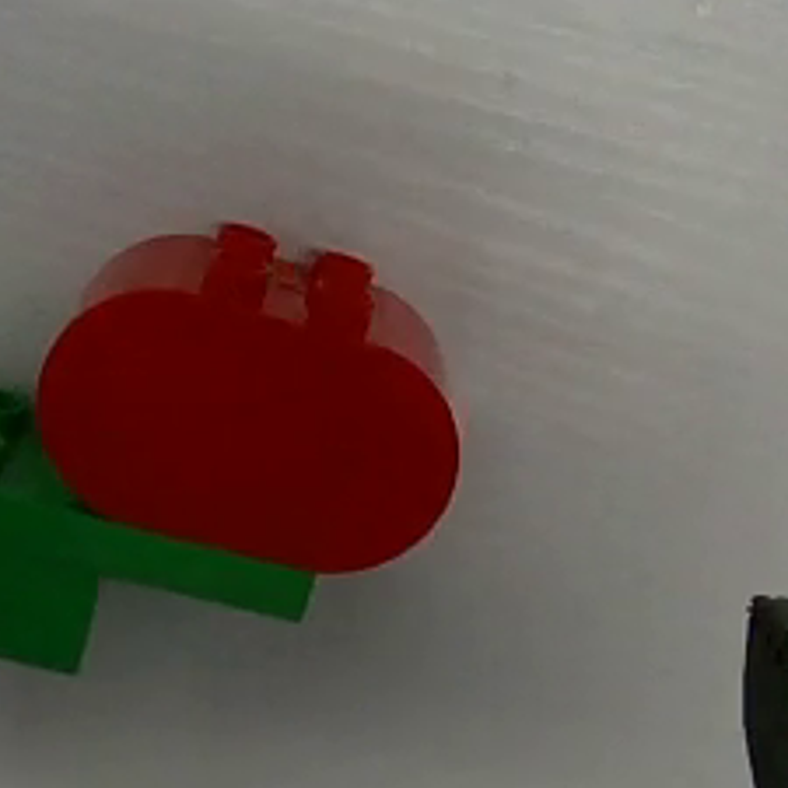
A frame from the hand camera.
Query: hey, quick one: which side does the red rounded lego at (243, 404) need to scoot toward to be centred horizontally in the picture?
Result: right
Query: Quick one: the red rounded lego at (243, 404) wider than 120 mm?
Result: no
